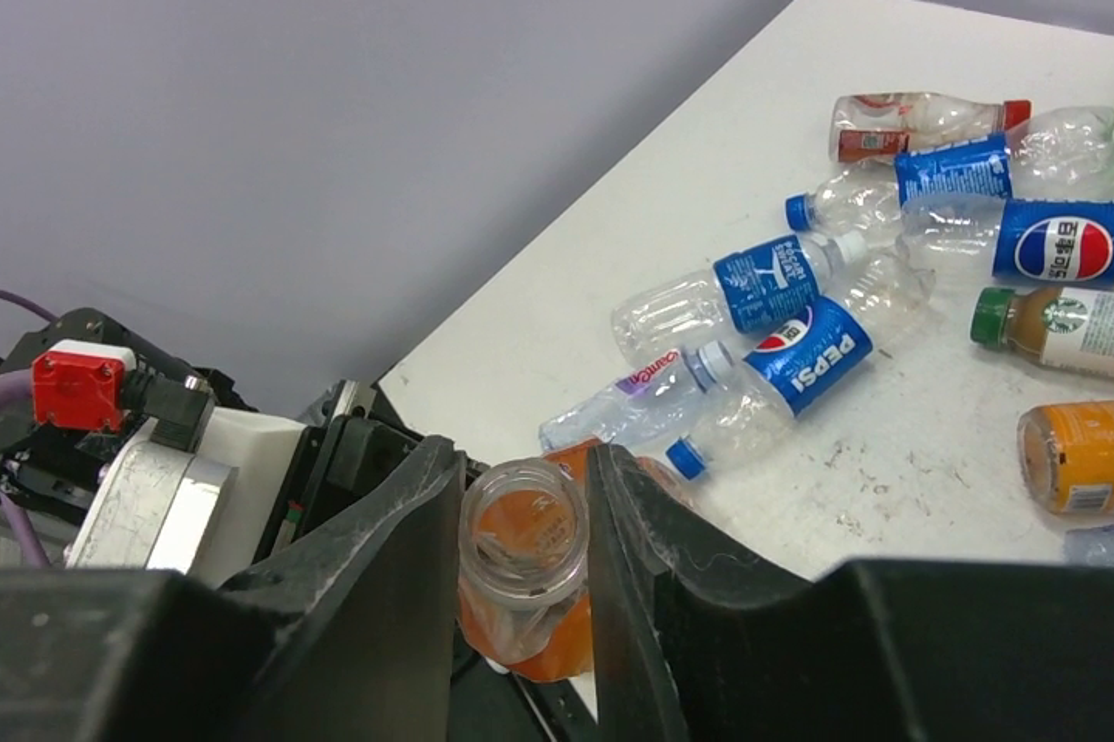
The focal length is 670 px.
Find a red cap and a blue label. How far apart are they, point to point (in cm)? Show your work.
Red cap: pixel (1014, 107), depth ≈ 53.1 cm
Blue label: pixel (819, 343), depth ≈ 48.7 cm
Offset in the image plane ≈ 26.1 cm
Depth offset = 53.1 - 48.7 = 4.4 cm
Straight-line distance = sqrt(offset in the image plane^2 + depth offset^2) = sqrt(26.1^2 + 4.4^2) = 26.5 cm
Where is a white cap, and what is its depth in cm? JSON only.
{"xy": [850, 243], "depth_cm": 52.9}
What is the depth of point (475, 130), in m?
0.713
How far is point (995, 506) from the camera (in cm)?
43.0
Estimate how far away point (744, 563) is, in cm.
7.9
